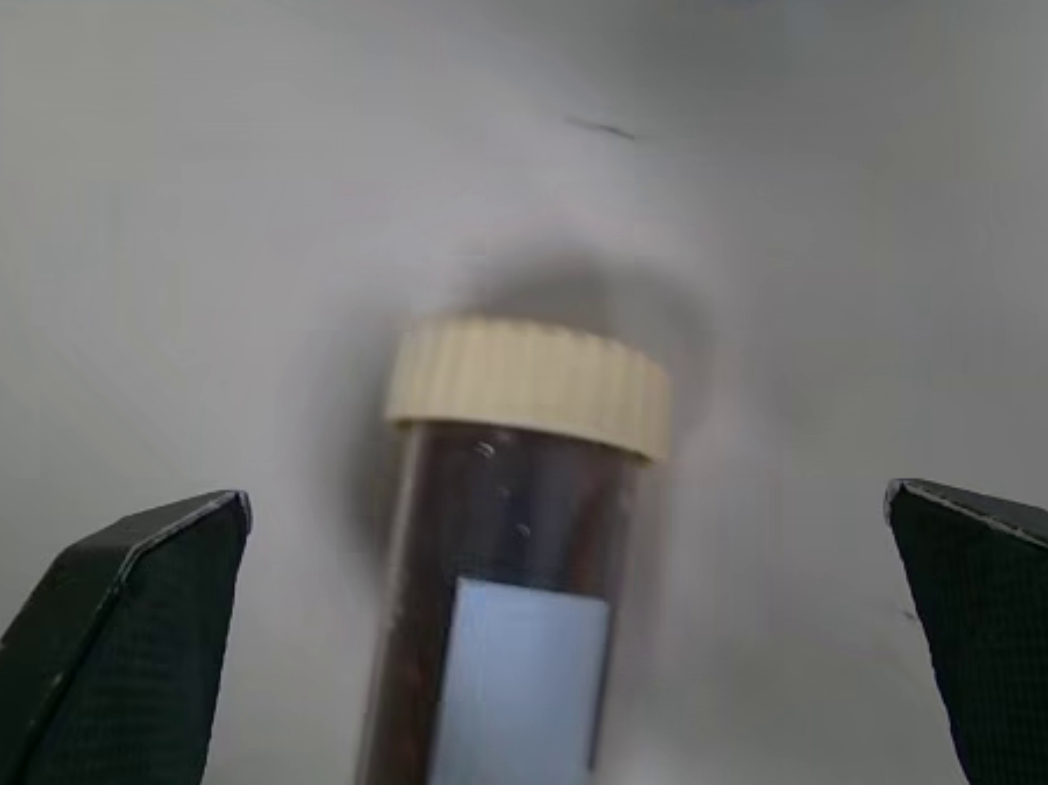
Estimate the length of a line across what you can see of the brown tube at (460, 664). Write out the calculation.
Actual size ≈ 2.5 cm
Endpoints: (380, 655), (600, 680)
Apparent size = sqrt((600 - 380)^2 + (680 - 655)^2) = 221 px
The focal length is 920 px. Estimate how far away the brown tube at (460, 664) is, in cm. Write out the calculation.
Depth = focal length * actual size / apparent size = 920 * 2.5 / 221 = 10.4 cm
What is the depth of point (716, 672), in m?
0.113
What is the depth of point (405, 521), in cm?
11.1
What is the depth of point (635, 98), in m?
0.130
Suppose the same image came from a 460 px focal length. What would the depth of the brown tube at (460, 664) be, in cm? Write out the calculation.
Depth = focal length * actual size / apparent size = 460 * 2.5 / 221 = 5.2 cm
